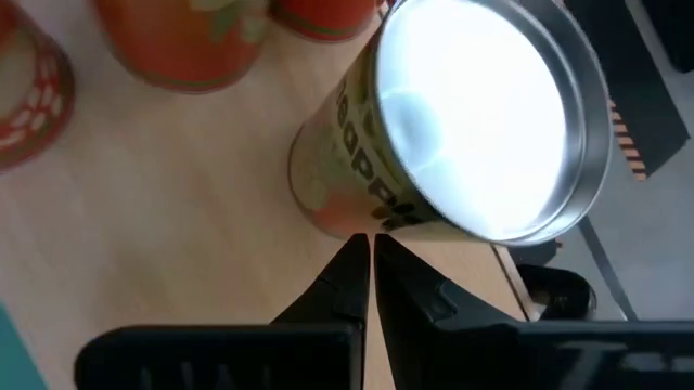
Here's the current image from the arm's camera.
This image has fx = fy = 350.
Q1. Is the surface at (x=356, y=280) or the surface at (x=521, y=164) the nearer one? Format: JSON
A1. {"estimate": "surface at (x=356, y=280)"}

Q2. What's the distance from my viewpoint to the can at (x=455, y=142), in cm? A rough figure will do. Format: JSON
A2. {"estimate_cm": 9}

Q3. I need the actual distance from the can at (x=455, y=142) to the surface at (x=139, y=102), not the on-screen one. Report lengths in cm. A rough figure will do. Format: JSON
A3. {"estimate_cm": 13}

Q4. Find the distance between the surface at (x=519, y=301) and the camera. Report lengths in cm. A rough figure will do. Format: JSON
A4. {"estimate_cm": 22}

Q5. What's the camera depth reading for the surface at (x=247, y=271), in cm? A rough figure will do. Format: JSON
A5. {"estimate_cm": 16}

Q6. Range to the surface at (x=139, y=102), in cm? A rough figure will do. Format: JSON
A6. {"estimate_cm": 15}

